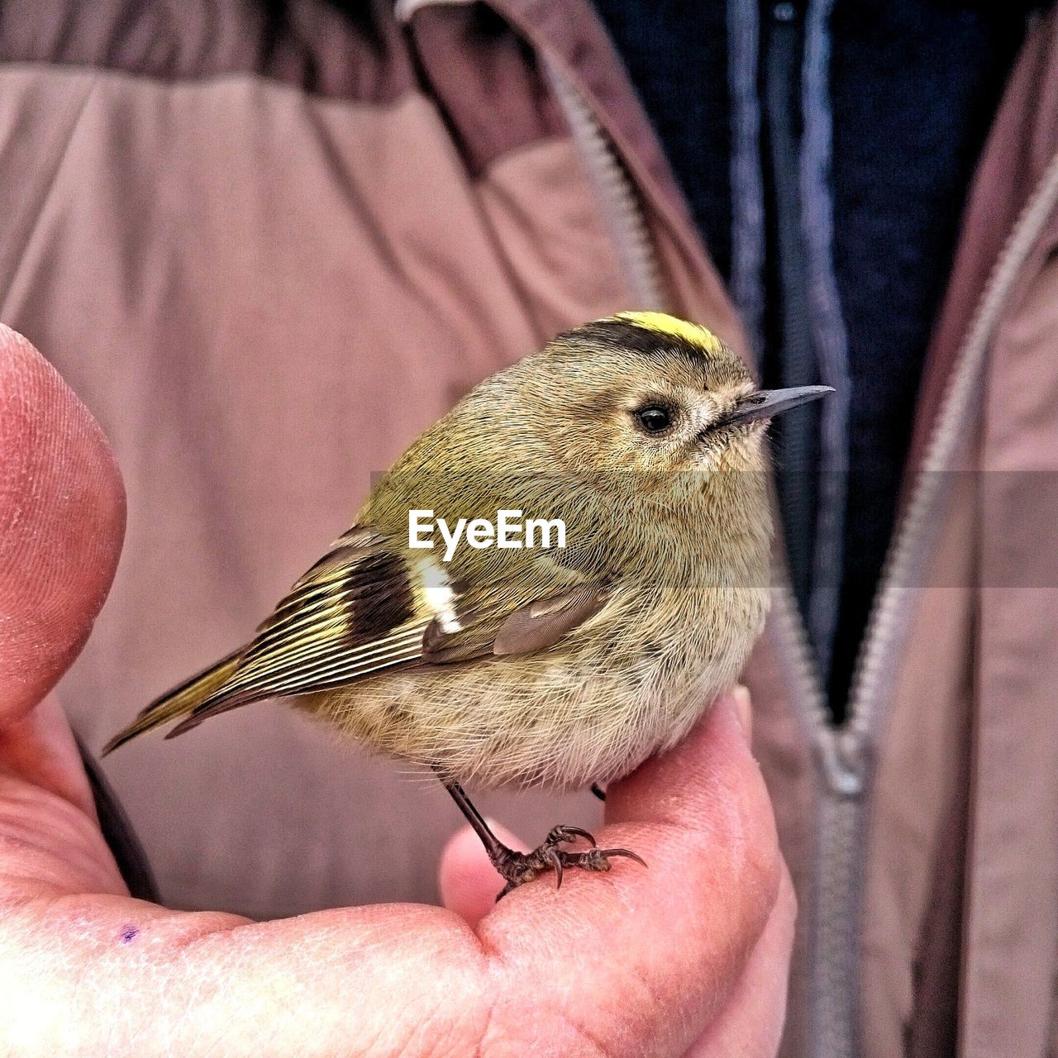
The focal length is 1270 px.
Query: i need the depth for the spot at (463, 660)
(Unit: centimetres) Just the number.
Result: 13.2
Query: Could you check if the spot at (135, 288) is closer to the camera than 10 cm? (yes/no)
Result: No
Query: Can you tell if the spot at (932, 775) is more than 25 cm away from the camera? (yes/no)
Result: No
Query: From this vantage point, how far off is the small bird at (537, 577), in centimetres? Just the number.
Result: 13.0
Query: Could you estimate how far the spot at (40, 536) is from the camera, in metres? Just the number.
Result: 0.120
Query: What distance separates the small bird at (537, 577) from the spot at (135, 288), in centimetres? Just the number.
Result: 8.5
